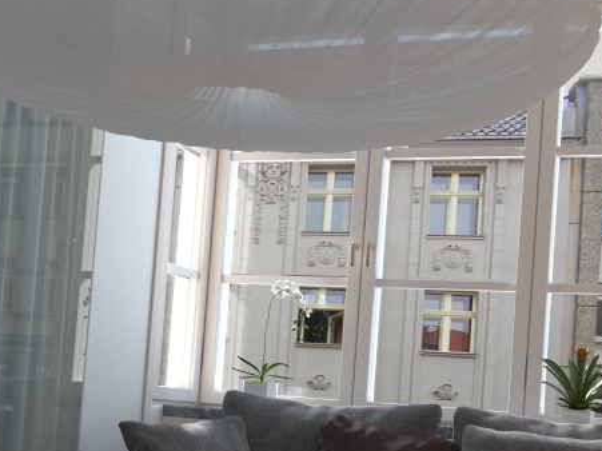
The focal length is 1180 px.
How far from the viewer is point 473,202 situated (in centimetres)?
6242

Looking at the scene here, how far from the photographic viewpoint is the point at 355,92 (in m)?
2.33

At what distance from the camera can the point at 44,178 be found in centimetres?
392

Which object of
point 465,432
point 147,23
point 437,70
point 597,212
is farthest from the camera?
point 597,212

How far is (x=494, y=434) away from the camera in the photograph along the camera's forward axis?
3826mm

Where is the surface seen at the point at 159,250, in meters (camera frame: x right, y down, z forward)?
(-0.56, 0.10, 4.66)

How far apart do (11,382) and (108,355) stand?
62 cm

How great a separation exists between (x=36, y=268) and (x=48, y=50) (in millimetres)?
1745

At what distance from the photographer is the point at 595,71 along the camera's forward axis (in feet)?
198

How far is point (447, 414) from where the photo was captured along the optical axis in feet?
15.2

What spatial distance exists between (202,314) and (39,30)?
2.95 m

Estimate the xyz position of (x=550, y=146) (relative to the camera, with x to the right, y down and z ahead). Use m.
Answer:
(0.96, -0.30, 4.67)

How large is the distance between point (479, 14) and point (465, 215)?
6098cm

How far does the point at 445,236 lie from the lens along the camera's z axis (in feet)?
206

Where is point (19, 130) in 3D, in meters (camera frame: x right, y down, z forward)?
(-0.90, -0.30, 3.79)

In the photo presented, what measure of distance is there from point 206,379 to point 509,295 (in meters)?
56.9

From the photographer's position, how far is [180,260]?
1542 inches

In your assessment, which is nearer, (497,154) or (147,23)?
(147,23)

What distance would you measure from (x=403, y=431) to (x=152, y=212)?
4.41 ft

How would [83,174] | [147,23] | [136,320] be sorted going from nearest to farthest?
[147,23] < [83,174] < [136,320]

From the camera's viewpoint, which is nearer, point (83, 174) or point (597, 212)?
point (83, 174)

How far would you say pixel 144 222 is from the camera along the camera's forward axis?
15.0 ft

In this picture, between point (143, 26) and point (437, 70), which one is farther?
point (437, 70)
